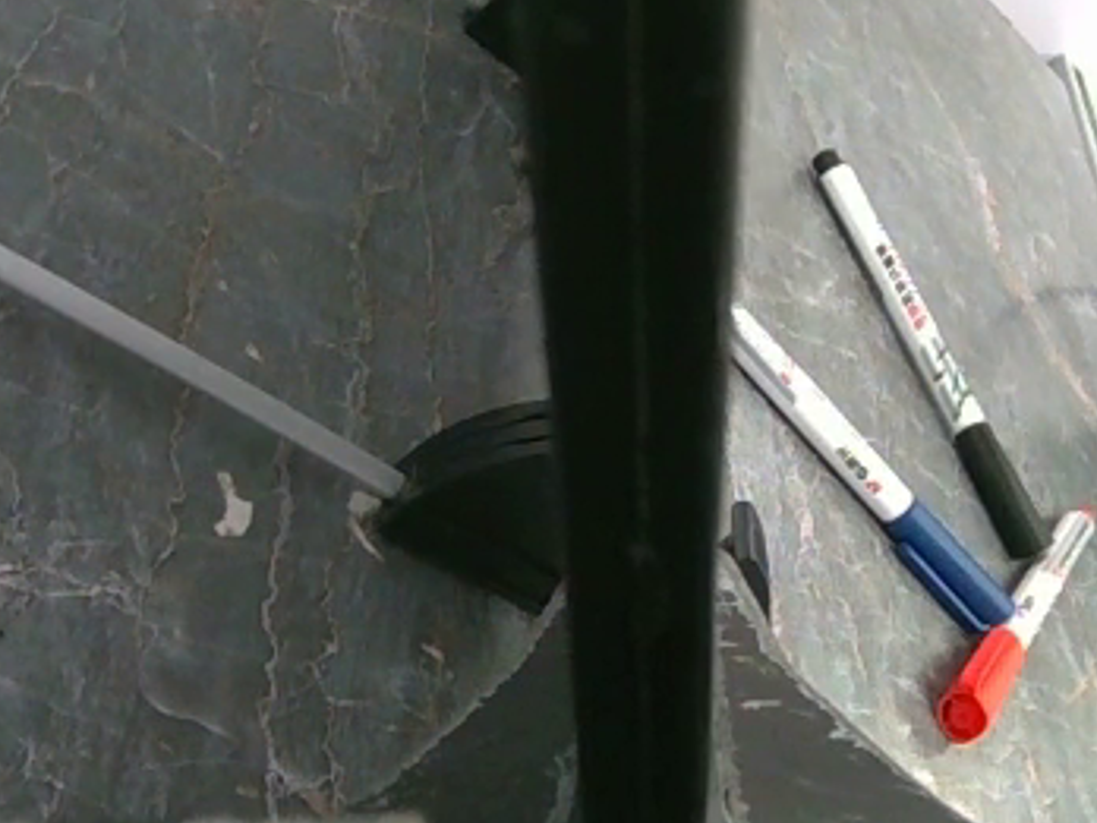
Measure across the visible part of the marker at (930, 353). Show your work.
Actual size ≈ 13.9 cm
Edge pixels: (826, 152), (1035, 554)
Size in pixels = √((1035 − 826)² + (554 − 152)²) = 453 px
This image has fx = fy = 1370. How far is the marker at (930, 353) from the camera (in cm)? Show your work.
Distance = focal length × actual size / size in pixels = 1370 × 13.9 / 453 = 42.0 cm
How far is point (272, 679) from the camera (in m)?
0.192
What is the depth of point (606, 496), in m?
0.062
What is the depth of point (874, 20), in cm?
58.0
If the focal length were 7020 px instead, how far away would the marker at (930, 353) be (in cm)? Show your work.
Distance = focal length × actual size / size in pixels = 7020 × 13.9 / 453 = 215.4 cm
